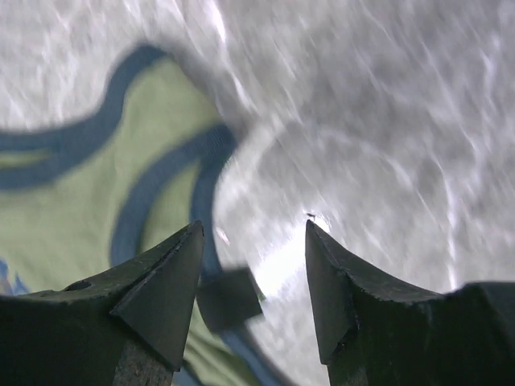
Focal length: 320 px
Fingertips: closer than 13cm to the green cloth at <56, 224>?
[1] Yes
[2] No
2
